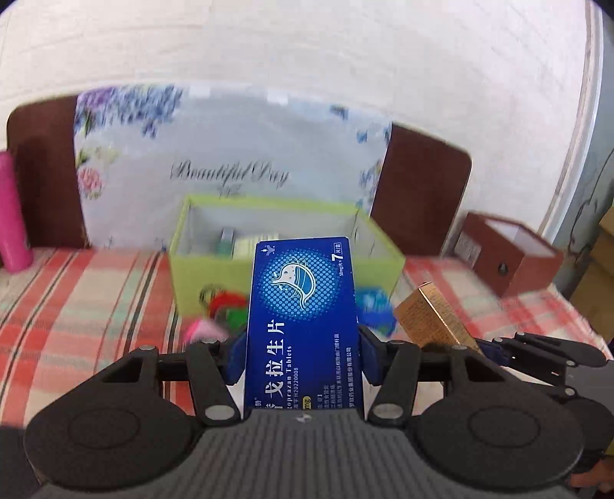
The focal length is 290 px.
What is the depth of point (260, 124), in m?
0.35
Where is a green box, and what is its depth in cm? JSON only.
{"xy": [378, 262], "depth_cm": 32.6}
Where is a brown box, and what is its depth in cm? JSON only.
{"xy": [504, 251], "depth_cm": 45.6}
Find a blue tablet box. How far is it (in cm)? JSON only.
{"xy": [303, 356], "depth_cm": 12.3}
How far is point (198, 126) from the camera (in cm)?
33.2
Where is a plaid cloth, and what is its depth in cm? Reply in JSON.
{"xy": [538, 312], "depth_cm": 45.8}
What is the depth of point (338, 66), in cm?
34.7
